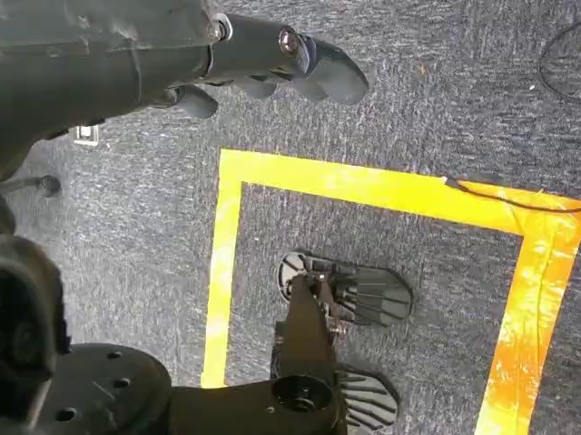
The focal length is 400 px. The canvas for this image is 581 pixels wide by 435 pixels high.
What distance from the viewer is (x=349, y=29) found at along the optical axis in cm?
62.4

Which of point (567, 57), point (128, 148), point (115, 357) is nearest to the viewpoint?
point (115, 357)

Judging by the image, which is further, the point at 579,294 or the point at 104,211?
the point at 104,211

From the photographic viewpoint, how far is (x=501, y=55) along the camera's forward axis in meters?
0.533

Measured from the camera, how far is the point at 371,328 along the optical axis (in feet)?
2.151

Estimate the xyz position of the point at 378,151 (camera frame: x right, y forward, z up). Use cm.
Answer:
(13.5, 62.3, 10.2)

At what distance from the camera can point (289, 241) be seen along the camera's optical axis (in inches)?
28.47

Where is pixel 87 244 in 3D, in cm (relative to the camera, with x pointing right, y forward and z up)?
(-57.4, 107.6, -7.6)

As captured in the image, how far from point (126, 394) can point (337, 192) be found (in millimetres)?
509

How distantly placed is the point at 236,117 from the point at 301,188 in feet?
0.651

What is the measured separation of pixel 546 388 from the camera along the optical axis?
1.798ft

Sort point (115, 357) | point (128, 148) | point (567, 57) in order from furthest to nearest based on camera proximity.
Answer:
point (128, 148) > point (567, 57) > point (115, 357)

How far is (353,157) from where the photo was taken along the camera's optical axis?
0.644 metres

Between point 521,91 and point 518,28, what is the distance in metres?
0.080

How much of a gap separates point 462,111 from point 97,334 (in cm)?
108.7

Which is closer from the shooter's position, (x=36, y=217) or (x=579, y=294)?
(x=579, y=294)

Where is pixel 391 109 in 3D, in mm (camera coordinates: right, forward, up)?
(152, 607, 164)

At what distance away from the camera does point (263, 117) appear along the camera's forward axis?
722mm

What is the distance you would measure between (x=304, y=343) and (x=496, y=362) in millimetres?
343

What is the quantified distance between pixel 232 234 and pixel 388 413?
424mm

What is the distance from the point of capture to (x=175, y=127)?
2.777ft

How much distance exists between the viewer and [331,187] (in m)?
0.666

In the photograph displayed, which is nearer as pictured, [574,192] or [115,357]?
[115,357]
